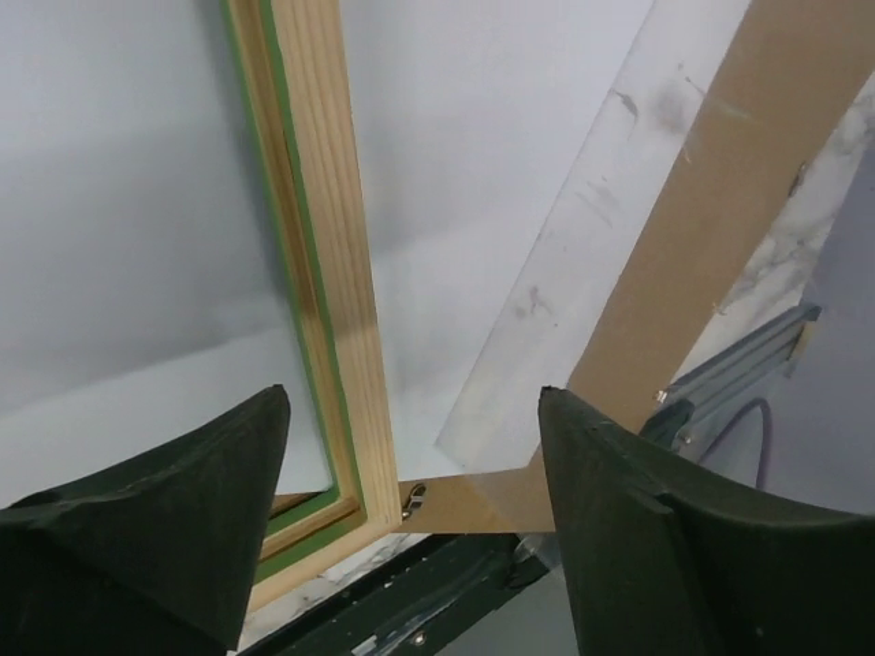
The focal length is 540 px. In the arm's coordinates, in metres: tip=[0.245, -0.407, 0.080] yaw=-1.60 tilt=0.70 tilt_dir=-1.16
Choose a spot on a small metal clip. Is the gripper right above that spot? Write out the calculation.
Small metal clip: at (414, 502)
Where the gripper would land: (349, 339)
Gap right in the picture ~ 0.032 m
Gap up in the picture ~ -0.120 m
Picture right, in the arm's axes = (cos(yaw), sin(yaw)) = (cos(-1.60), sin(-1.60)) = (-0.029, -1.000)
Picture up, in the arm's axes = (-sin(yaw), cos(yaw)) = (1.000, -0.029)
Move = gap right * picture right + gap up * picture up = 0.032 * (-0.029, -1.000) + (-0.120) * (1.000, -0.029) = (-0.121, -0.029) m
Target = tip + move = (0.245, -0.407) + (-0.121, -0.029) = (0.124, -0.436) m
Length of the move = sqrt((-0.121)**2 + (-0.029)**2) = 0.124 m
Lined up (within 0.02 m)? 0.124 >= 0.02, so no
